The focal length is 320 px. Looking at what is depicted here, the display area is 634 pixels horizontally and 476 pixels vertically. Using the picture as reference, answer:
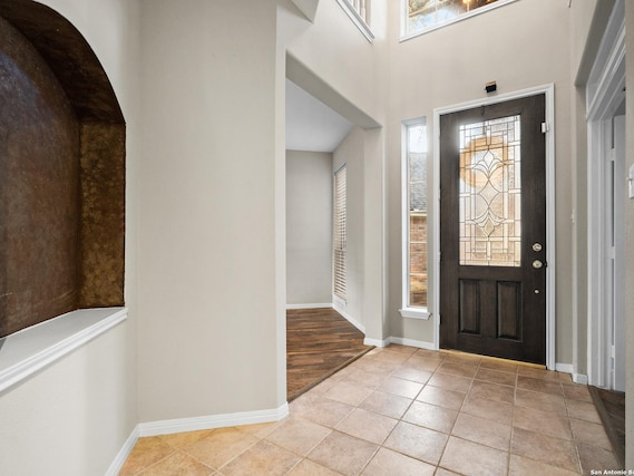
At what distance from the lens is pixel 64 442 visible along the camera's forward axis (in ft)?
4.12

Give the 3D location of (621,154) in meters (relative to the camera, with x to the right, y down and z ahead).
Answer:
(2.15, -0.59, 2.19)

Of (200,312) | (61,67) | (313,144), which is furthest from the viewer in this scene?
(313,144)

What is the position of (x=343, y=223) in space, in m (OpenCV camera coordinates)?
(0.45, -0.23, 5.24)

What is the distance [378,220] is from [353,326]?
170 cm

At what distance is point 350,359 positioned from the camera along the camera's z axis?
10.1 ft

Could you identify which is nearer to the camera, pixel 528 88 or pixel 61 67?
pixel 61 67

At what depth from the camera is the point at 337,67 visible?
2.78 meters

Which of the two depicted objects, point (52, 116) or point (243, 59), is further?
point (243, 59)

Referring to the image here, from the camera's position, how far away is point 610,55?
190cm

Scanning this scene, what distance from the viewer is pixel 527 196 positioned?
2820mm

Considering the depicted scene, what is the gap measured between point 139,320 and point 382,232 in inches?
94.1

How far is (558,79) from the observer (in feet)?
8.83

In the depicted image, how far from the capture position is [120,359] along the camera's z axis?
1709 mm

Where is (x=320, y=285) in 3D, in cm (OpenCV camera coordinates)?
(7, 85, 570)

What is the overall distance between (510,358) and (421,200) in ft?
5.75

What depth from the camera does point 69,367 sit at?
4.26 feet

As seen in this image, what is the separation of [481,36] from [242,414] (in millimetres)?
3803

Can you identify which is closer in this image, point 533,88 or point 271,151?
point 271,151

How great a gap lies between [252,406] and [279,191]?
1.38 m

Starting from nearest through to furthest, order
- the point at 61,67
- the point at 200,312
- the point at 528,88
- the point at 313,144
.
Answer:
the point at 61,67 < the point at 200,312 < the point at 528,88 < the point at 313,144

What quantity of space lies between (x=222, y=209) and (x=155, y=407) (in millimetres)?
1230

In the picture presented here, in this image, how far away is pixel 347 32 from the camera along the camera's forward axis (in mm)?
2910
